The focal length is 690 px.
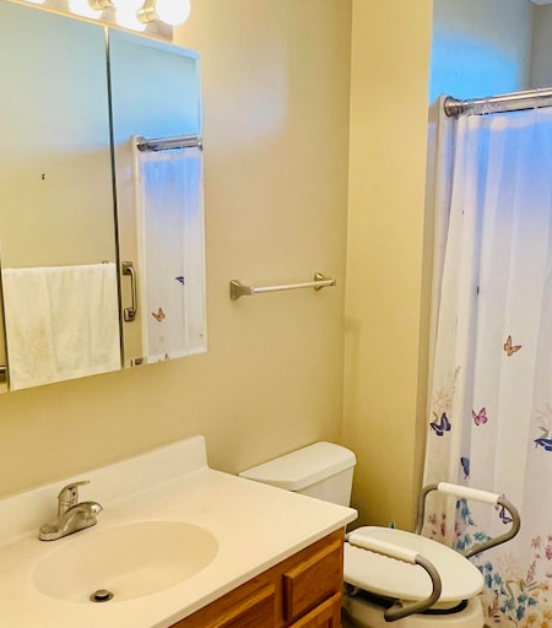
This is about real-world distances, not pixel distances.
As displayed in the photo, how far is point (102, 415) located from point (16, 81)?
818mm

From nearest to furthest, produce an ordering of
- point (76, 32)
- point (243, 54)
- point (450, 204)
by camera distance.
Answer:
point (76, 32), point (243, 54), point (450, 204)

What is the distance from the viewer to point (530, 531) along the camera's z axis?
245 cm

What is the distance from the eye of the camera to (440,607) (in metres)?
2.07

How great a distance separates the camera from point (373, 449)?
2.60m

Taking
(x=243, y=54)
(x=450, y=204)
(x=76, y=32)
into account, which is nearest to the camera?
(x=76, y=32)

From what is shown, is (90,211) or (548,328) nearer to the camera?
(90,211)

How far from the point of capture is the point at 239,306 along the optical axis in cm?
215

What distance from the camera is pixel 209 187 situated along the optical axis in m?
2.01

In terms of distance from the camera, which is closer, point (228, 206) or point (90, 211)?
point (90, 211)

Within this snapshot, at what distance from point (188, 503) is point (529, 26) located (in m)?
2.43

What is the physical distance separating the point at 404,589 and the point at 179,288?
3.59ft

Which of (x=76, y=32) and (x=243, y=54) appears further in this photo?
(x=243, y=54)

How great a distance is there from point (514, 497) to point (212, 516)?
124 cm

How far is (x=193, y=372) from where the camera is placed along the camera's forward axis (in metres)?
2.02

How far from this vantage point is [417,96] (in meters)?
2.39

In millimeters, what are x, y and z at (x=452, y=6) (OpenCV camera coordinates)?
(597, -1041, 2426)

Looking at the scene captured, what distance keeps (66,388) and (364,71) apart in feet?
5.11

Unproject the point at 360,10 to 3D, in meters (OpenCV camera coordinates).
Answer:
(0.29, -1.06, 2.48)

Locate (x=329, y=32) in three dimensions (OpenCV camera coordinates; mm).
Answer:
(179, -950, 2399)

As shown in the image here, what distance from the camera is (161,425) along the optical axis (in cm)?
194

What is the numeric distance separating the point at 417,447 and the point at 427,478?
0.44 feet

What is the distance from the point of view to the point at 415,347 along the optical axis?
2.48 metres
